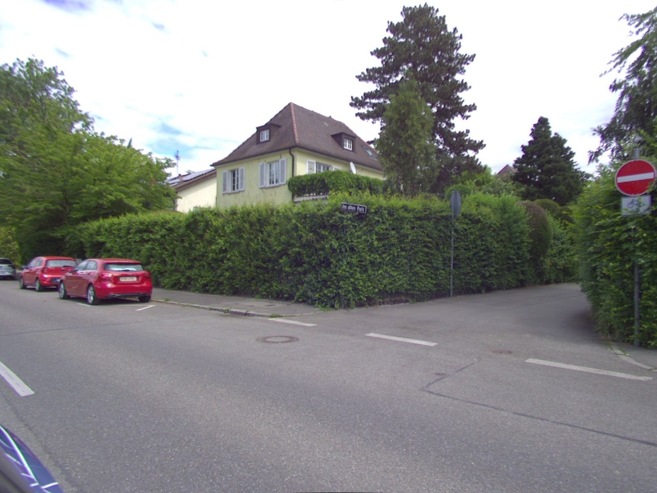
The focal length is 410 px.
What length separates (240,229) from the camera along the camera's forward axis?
14527 mm

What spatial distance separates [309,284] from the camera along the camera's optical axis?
39.4 feet

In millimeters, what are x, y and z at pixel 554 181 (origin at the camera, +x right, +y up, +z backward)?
(20775, 5796, -36865)

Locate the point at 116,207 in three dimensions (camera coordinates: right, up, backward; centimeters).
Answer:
(-1399, 249, -2762)

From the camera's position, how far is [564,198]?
3647cm

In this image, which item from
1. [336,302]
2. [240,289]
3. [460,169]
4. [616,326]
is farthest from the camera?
[460,169]

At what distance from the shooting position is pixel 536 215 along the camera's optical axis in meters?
16.8

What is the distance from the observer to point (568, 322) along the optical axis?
887 cm

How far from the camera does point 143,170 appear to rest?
27.5 metres

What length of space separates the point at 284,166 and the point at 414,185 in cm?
986

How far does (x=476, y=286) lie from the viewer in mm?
14314

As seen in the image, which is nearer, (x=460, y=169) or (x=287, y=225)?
(x=287, y=225)

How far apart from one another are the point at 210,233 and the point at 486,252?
1015 centimetres

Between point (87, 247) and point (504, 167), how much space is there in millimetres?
44081

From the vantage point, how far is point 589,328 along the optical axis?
830 centimetres

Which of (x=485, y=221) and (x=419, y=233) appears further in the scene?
(x=485, y=221)

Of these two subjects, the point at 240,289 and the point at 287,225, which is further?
the point at 240,289

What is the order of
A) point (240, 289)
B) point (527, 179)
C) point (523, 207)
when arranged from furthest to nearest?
point (527, 179)
point (523, 207)
point (240, 289)

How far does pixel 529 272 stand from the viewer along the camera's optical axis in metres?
16.3

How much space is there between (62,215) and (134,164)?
625 cm

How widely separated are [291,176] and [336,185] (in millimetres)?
3870

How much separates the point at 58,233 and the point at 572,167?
138 feet

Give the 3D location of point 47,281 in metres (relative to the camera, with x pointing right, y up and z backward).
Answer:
(-11.79, -1.42, -17.58)
